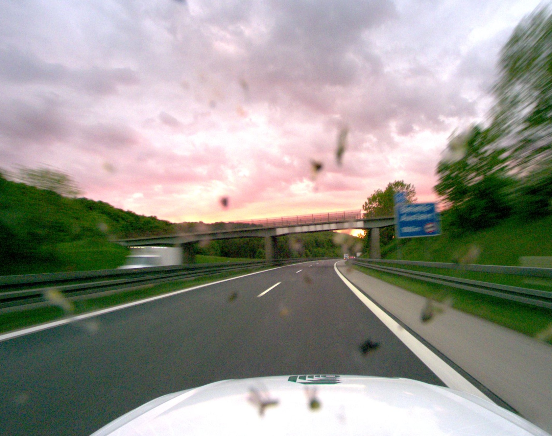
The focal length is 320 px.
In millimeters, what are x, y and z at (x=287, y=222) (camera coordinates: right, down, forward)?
(1906, 800, 46506)

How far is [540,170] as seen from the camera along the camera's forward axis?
16.1 metres

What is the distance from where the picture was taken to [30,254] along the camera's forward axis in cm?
3311

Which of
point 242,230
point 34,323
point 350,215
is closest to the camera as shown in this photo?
point 34,323

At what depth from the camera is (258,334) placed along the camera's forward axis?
243 inches

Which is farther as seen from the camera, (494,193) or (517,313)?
(494,193)

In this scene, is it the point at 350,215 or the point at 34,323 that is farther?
the point at 350,215

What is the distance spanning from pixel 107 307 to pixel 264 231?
37290mm

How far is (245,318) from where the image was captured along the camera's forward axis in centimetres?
789

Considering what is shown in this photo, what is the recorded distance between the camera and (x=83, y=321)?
321 inches

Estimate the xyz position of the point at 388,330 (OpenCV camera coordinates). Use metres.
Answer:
(2.34, 2.28, 6.18)

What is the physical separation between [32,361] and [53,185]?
32.0 m

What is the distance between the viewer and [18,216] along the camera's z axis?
1112 inches

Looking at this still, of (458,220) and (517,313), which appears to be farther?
(458,220)

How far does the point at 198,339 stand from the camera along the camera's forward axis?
592 cm

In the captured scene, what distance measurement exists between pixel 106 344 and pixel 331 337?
407cm

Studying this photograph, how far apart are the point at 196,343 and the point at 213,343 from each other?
34 centimetres

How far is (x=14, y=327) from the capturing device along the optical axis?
7807 mm

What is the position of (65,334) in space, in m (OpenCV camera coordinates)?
(-4.24, 2.37, 6.79)

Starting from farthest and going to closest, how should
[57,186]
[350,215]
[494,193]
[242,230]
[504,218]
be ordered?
[242,230] → [350,215] → [57,186] → [494,193] → [504,218]

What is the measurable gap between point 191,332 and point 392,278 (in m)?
13.2

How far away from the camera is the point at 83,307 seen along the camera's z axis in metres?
10.1

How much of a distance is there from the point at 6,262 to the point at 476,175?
3930 cm
